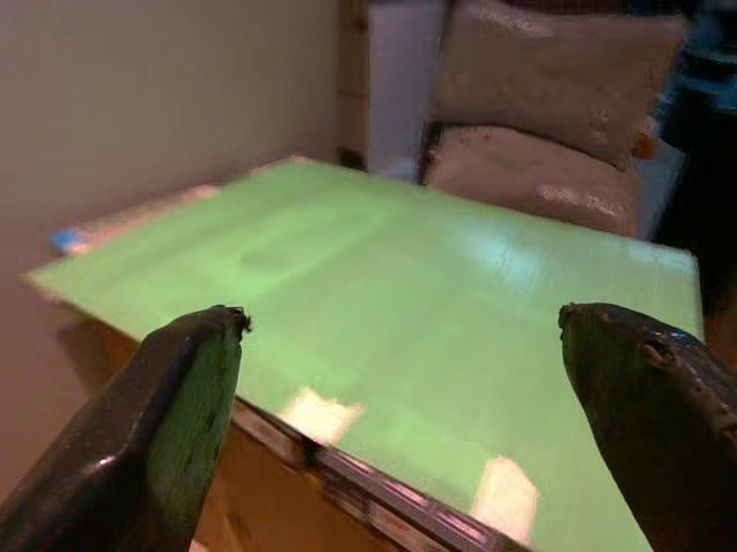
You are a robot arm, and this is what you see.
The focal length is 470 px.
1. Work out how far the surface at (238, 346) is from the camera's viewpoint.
10.3 centimeters.
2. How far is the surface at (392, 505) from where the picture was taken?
28.3 centimeters.
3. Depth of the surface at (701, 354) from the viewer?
7.0 centimeters.
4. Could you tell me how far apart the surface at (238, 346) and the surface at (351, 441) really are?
24.1 centimeters.
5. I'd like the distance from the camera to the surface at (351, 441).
32.1 centimeters.
